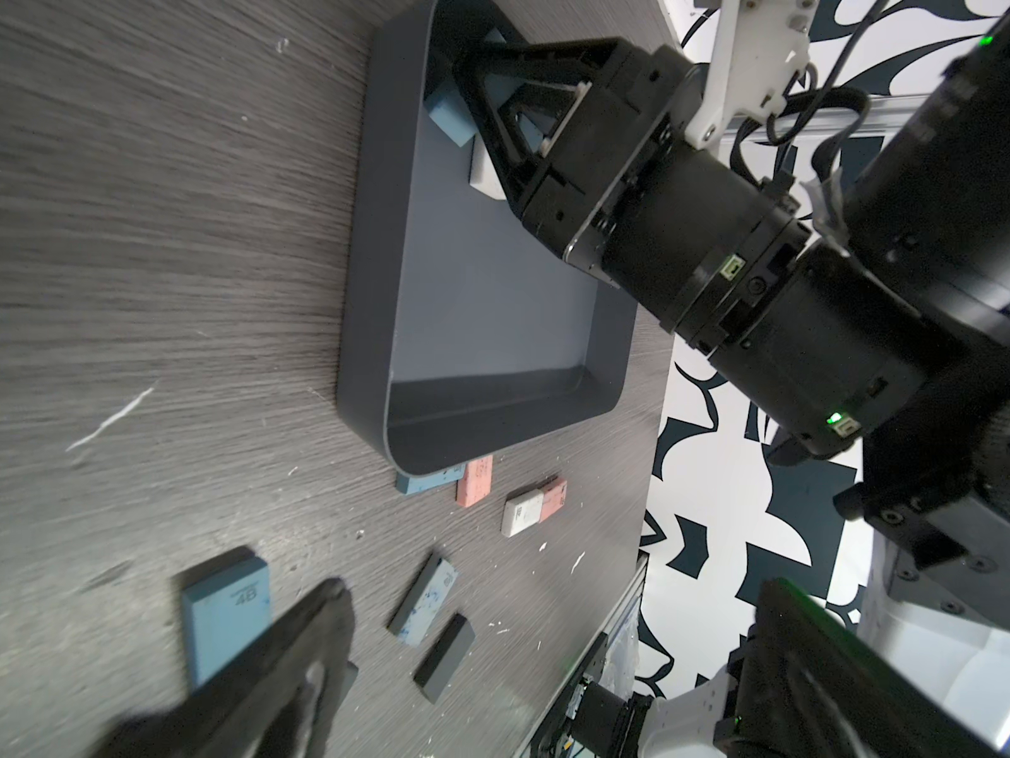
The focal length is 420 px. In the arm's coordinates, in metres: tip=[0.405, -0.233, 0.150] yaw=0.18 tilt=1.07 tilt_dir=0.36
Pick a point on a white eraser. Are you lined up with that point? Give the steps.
White eraser: at (524, 509)
Going straight down, the gripper lands at: (239, 455)
Gap right in the image ≈ 0.180 m
Gap up in the image ≈ -0.130 m
Image right, in the arm's axes = (cos(yaw), sin(yaw)) = (cos(0.18), sin(0.18)) = (0.984, 0.179)
Image up, in the arm's axes = (-sin(yaw), cos(yaw)) = (-0.179, 0.984)
Move = gap right * image right + gap up * image up = 0.180 * (0.984, 0.179) + (-0.130) * (-0.179, 0.984) = (0.200, -0.096) m
Target = tip + move = (0.405, -0.233) + (0.200, -0.096) = (0.605, -0.329) m
Length of the move = sqrt(0.200^2 + (-0.096)^2) = 0.222 m
Lined up (within 0.02 m)? 0.222 >= 0.02, so no
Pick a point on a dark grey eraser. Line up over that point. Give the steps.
Dark grey eraser: at (449, 651)
Going straight down, the gripper lands at: (239, 455)
Gap right in the image ≈ 0.090 m
Gap up in the image ≈ -0.181 m
Image right, in the arm's axes = (cos(yaw), sin(yaw)) = (cos(0.18), sin(0.18)) = (0.984, 0.179)
Image up, in the arm's axes = (-sin(yaw), cos(yaw)) = (-0.179, 0.984)
Move = gap right * image right + gap up * image up = 0.090 * (0.984, 0.179) + (-0.181) * (-0.179, 0.984) = (0.121, -0.162) m
Target = tip + move = (0.405, -0.233) + (0.121, -0.162) = (0.526, -0.395) m
Length of the move = sqrt(0.121^2 + (-0.162)^2) = 0.202 m
Lined up before the move (within 0.02 m)? 0.202 >= 0.02, so no
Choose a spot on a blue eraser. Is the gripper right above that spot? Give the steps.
Blue eraser: at (226, 604)
Going straight down, the gripper lands at: (239, 455)
Gap right in the image ≈ -0.018 m
Gap up in the image ≈ -0.047 m
Image right, in the arm's axes = (cos(yaw), sin(yaw)) = (cos(0.18), sin(0.18)) = (0.984, 0.179)
Image up, in the arm's axes = (-sin(yaw), cos(yaw)) = (-0.179, 0.984)
Move = gap right * image right + gap up * image up = -0.018 * (0.984, 0.179) + (-0.047) * (-0.179, 0.984) = (-0.009, -0.049) m
Target = tip + move = (0.405, -0.233) + (-0.009, -0.049) = (0.396, -0.282) m
Length of the move = sqrt((-0.009)^2 + (-0.049)^2) = 0.050 m
Lined up (within 0.02 m)? 0.050 >= 0.02, so no
